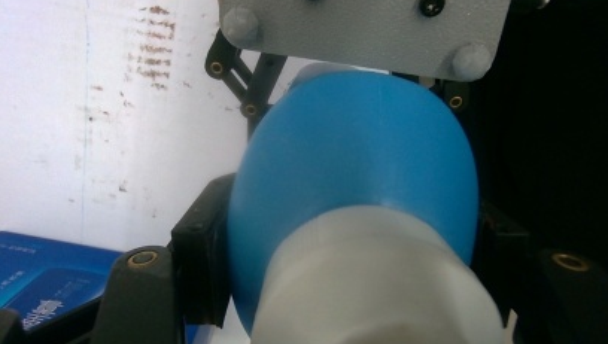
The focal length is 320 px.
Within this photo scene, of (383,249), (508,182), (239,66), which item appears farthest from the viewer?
(508,182)

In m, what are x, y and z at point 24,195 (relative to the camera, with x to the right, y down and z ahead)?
(-0.298, 0.026, 0.340)

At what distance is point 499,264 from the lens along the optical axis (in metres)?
0.075

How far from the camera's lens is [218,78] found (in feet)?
0.447

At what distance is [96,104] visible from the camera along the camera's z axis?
0.314 m

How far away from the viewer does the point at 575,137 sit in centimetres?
32.5

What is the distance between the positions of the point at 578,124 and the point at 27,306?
1.740 feet

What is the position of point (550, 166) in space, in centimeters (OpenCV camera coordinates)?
(26.1, -0.6, 34.2)

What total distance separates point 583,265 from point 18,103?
42.6cm

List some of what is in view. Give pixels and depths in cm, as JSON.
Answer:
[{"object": "white cap", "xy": [373, 286], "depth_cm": 4.6}]

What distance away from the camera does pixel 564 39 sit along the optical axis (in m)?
0.302

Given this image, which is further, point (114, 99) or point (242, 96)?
point (114, 99)

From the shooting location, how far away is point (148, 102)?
12.34 inches

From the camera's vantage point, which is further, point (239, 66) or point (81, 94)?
point (81, 94)

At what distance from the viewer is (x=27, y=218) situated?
1.138 feet

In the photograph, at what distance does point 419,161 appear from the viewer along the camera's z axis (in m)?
0.068

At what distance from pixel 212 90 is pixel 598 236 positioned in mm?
433

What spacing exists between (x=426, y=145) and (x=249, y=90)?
8.7cm
